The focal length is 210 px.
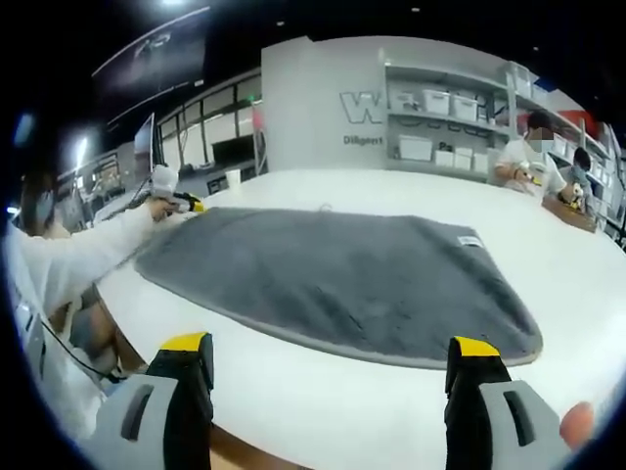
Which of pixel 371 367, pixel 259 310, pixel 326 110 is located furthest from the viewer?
pixel 326 110

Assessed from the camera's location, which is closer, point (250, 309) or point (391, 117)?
point (250, 309)

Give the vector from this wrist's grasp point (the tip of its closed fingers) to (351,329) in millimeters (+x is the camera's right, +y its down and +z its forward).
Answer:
(15, 27, 61)

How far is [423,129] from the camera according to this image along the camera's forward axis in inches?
85.27

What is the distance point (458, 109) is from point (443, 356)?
234.8 centimetres

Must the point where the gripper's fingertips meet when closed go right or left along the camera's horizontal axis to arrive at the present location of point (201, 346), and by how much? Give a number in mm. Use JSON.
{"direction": "left", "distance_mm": 74}

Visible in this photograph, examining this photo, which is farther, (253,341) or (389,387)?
(253,341)

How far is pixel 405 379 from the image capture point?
0.139 m

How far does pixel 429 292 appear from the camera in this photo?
0.726 feet

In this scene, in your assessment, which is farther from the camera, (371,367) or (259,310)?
(259,310)

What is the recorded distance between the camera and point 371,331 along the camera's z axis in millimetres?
184

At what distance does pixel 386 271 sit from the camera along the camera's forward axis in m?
0.265

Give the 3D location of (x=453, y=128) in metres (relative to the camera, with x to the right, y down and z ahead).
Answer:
(1.693, -1.516, 2.012)

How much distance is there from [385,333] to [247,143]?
355.4 cm

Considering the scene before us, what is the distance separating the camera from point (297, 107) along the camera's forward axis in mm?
2428

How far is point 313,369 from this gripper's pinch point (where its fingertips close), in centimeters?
6.6

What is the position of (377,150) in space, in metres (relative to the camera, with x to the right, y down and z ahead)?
(0.703, -1.252, 2.497)

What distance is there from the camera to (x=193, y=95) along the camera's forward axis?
2.906 metres

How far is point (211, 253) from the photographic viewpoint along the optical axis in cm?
33.5

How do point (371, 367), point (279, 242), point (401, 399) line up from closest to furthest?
point (401, 399)
point (371, 367)
point (279, 242)

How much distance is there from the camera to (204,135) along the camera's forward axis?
346.5cm

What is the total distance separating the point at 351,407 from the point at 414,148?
8.104ft

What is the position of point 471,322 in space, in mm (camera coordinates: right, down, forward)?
(159, 85, 170)

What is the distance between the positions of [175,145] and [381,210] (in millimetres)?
5582

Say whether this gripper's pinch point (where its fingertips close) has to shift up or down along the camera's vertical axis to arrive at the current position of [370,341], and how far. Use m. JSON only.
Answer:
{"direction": "down", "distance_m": 0.035}

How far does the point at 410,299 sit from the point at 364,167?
2728 millimetres

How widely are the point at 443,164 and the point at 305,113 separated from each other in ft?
6.357
